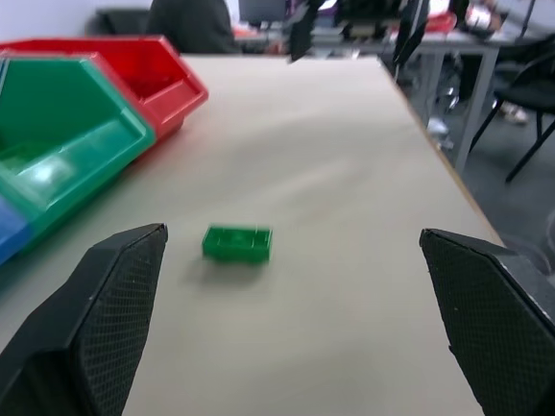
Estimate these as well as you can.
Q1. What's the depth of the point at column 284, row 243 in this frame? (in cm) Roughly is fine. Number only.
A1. 20

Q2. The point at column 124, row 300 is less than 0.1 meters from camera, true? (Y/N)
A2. Y

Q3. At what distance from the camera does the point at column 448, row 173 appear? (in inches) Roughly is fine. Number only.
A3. 11

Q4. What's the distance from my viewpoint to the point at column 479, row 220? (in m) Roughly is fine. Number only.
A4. 0.23

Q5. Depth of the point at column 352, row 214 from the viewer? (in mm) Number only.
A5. 232

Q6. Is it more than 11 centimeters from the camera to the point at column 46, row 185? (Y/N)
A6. Y

